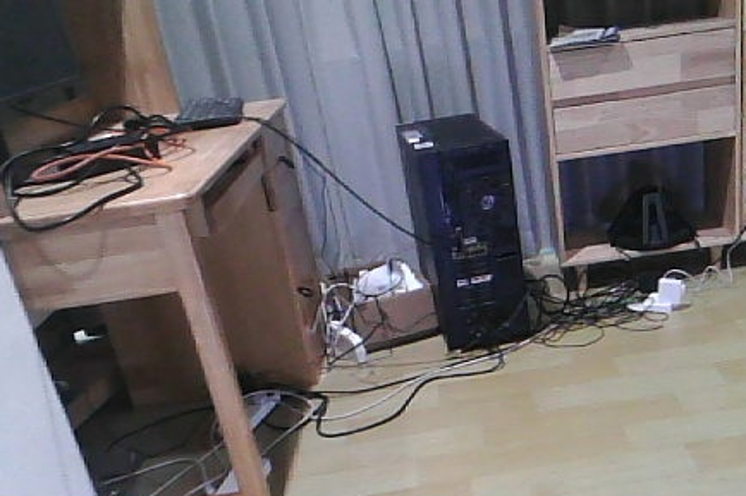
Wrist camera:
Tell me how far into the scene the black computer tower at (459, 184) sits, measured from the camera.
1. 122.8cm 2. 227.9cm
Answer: 2. 227.9cm
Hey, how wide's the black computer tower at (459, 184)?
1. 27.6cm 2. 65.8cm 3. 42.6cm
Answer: 1. 27.6cm
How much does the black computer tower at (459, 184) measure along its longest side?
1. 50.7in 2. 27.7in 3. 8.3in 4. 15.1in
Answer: 2. 27.7in
